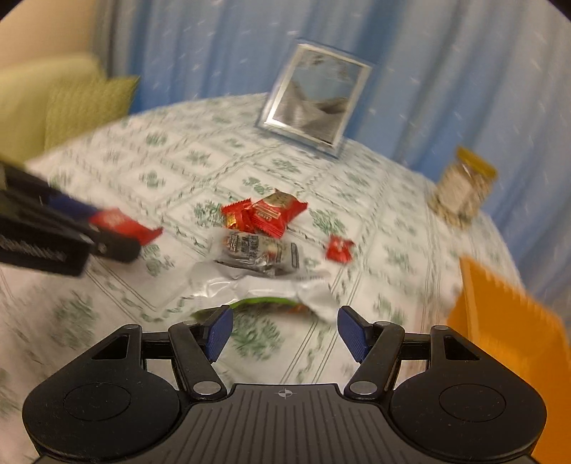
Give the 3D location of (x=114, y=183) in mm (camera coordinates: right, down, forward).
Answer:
(-196, -74, 258)

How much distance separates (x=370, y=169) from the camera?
0.51 m

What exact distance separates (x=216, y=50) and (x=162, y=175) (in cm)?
70.7

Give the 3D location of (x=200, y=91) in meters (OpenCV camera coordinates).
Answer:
(-0.300, -0.552, 0.803)

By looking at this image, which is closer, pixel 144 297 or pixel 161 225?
pixel 144 297

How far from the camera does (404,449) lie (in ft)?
0.12

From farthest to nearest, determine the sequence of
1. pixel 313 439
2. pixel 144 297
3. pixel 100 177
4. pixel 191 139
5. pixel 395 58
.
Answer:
pixel 395 58, pixel 191 139, pixel 100 177, pixel 144 297, pixel 313 439

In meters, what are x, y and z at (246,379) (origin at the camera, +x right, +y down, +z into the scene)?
(-0.024, 0.082, 0.152)

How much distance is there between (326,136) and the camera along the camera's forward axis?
0.45 meters

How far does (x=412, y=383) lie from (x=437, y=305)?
0.784 ft

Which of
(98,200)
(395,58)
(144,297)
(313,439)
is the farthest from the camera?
(395,58)

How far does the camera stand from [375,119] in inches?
23.97

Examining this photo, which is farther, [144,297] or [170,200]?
[170,200]

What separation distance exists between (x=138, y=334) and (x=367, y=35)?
819 millimetres

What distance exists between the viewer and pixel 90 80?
776mm

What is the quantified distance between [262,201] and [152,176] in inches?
5.72

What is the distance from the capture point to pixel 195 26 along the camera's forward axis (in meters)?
0.66

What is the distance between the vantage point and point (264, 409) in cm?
5.0

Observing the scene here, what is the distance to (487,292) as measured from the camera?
217mm

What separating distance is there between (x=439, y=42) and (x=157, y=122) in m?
0.67

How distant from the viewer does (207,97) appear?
82.0cm

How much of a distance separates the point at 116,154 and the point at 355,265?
13.63 inches

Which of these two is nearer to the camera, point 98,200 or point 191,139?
point 98,200
